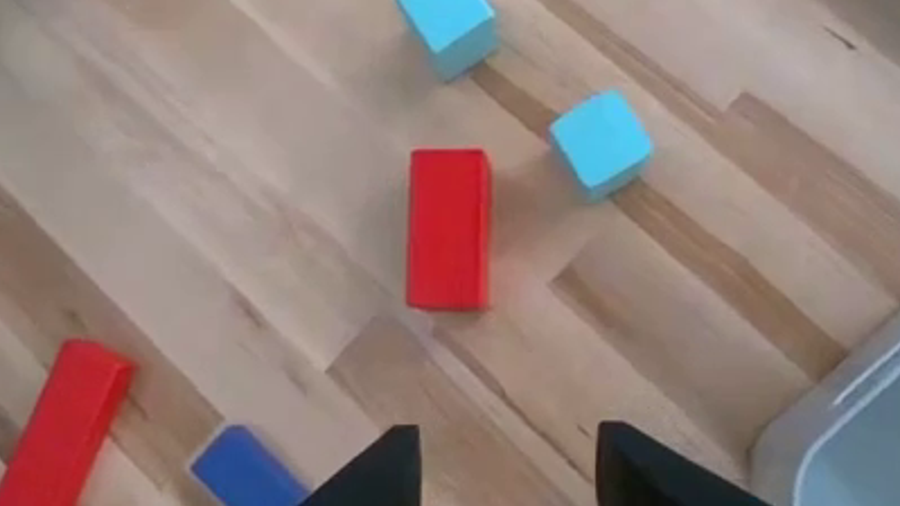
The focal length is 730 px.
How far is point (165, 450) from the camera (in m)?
0.319
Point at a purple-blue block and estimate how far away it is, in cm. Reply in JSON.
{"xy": [240, 470], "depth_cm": 30.2}
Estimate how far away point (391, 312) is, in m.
0.311
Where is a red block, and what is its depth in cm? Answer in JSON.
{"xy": [50, 468], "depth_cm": 30.9}
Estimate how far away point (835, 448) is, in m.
0.284
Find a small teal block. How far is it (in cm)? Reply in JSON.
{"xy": [445, 7], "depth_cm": 28.6}
